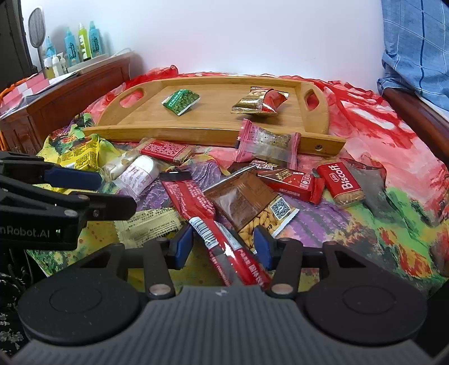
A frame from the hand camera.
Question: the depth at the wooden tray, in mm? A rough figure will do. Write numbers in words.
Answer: two hundred thirty-three millimetres

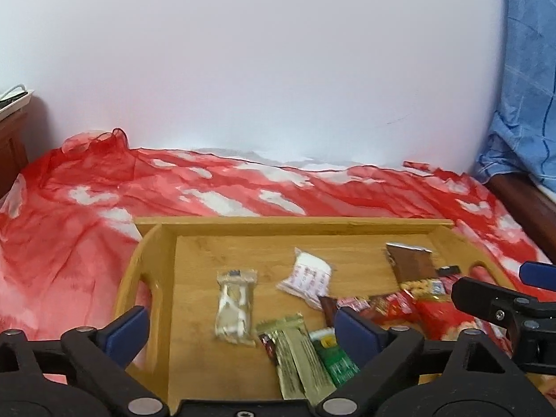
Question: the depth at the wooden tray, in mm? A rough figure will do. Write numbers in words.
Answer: two hundred ninety-three millimetres

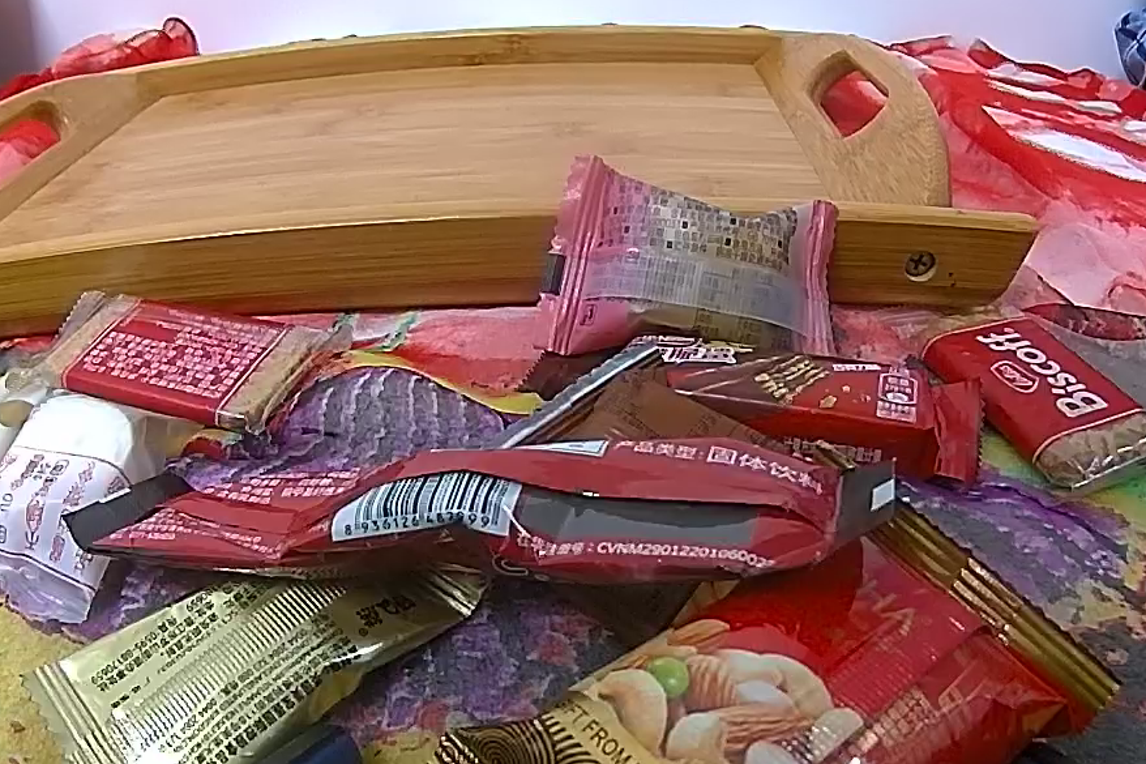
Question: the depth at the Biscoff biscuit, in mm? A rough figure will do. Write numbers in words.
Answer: two hundred three millimetres

